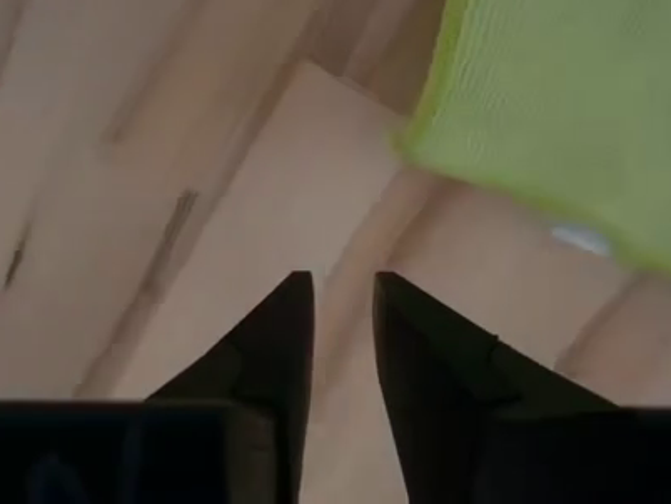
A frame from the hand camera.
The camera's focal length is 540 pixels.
In the wrist image, what vertical offset does the lime green towel at (626, 100) have from the end effector's pointing axis? -> 3.2 cm up
How far must you still advance to be level with the lime green towel at (626, 100)? -> ~6.1 cm
How much left-right adjustment before the fingers are lined up with the lime green towel at (626, 100)? -> 8.4 cm to the right
